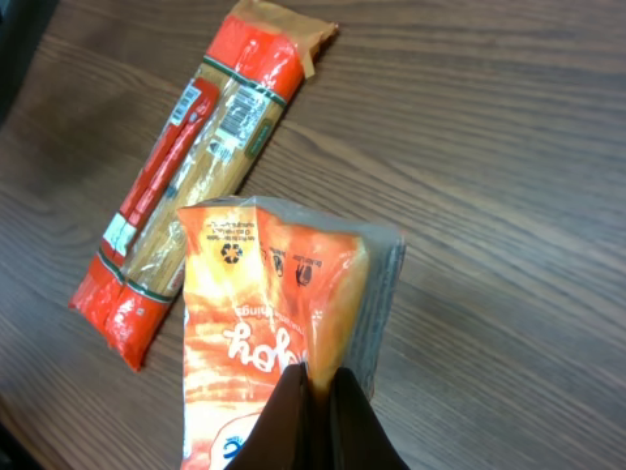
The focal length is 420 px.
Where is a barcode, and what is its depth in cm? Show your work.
Pixel: (248, 103)
Opposite edges: (231, 138), (255, 92)
Apparent size = sqrt((255 - 231)^2 + (138 - 92)^2) = 52 px
Real size ≈ 3.9 cm
Distance = focal length * real size / apparent size = 420 * 3.9 / 52 = 31.5 cm
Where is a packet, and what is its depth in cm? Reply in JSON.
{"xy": [254, 67], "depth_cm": 31.7}
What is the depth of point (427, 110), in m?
0.296
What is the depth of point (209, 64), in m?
0.330
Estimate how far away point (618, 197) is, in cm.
24.5
